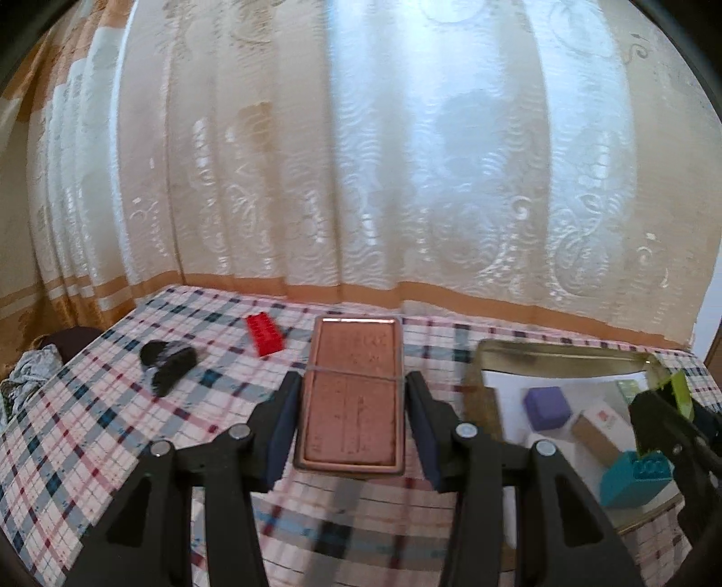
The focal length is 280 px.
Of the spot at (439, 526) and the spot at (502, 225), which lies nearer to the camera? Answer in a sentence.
In the depth comparison of the spot at (439, 526) and the spot at (502, 225), the closer one is the spot at (439, 526).
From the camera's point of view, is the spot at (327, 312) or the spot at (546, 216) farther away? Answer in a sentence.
Of the spot at (546, 216) and the spot at (327, 312), the camera is farther from the spot at (327, 312).
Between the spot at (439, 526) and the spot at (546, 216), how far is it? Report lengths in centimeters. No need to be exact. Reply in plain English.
Straight-line distance, the spot at (546, 216) to the spot at (439, 526): 34 cm.
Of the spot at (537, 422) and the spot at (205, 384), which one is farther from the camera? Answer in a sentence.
Between the spot at (205, 384) and the spot at (537, 422), the one lying at greater depth is the spot at (205, 384).
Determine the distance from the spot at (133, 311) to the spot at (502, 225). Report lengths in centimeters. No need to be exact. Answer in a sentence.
The segment joining the spot at (133, 311) and the spot at (502, 225) has a length of 59 cm.
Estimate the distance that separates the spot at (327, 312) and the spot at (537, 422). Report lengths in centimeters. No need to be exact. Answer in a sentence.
The distance of the spot at (327, 312) from the spot at (537, 422) is about 29 cm.
